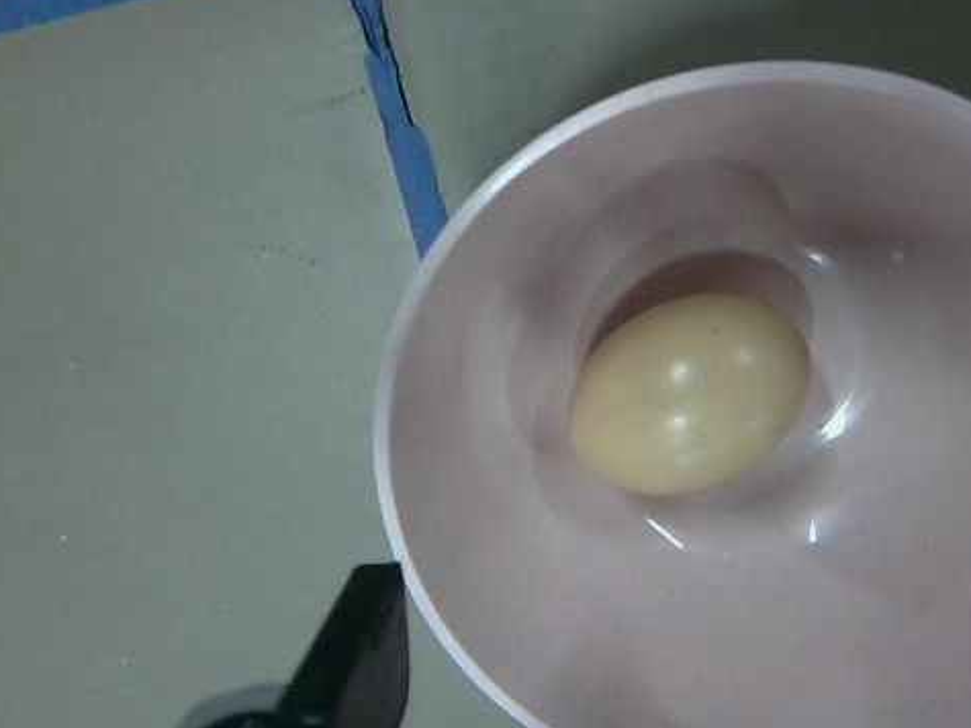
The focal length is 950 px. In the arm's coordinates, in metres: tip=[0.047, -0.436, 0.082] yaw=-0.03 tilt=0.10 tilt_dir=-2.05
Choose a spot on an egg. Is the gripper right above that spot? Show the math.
Egg: pixel (694, 389)
Spot straight below the gripper: (682, 462)
Offset right in the picture ≈ 0.003 m
Offset up in the picture ≈ 0.016 m
Picture right, in the arm's axes = (cos(yaw), sin(yaw)) = (cos(-0.03), sin(-0.03)) = (1.000, -0.030)
Picture up, in the arm's axes = (-sin(yaw), cos(yaw)) = (0.030, 1.000)
Move = offset right × picture right + offset up × picture up = 0.003 × (1.000, -0.030) + 0.016 × (0.030, 1.000) = (0.003, 0.016) m
New position = tip + move = (0.047, -0.436) + (0.003, 0.016) = (0.050, -0.420) m
Length of the move = √(0.003² + 0.016²) = 0.016 m
Lined up (within 0.02 m)? 0.016 < 0.02, so yes
